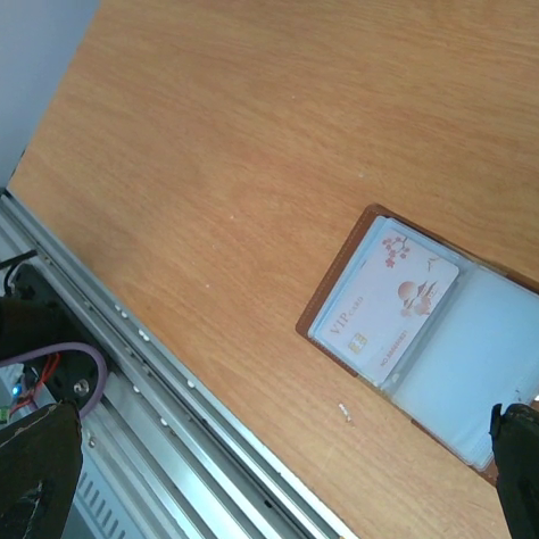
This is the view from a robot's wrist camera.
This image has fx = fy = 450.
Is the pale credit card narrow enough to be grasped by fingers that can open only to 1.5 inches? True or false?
false
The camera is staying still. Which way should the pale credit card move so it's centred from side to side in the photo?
left
